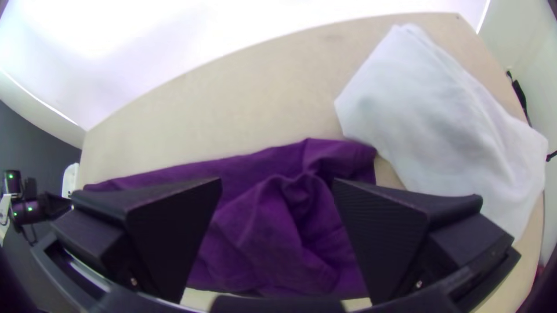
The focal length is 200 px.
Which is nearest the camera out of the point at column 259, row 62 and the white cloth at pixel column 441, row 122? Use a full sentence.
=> Comparing how far the point at column 259, row 62 and the white cloth at pixel column 441, row 122 are from the camera, the nearer is the white cloth at pixel column 441, row 122.
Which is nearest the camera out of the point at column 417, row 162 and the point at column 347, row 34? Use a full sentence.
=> Comparing how far the point at column 417, row 162 and the point at column 347, row 34 are from the camera, the nearer is the point at column 417, row 162.
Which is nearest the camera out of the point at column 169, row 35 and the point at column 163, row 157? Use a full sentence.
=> Comparing how far the point at column 169, row 35 and the point at column 163, row 157 are from the camera, the nearer is the point at column 163, row 157.
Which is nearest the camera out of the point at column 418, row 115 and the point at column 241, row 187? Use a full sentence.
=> Comparing how far the point at column 418, row 115 and the point at column 241, row 187 are from the camera, the nearer is the point at column 418, row 115.
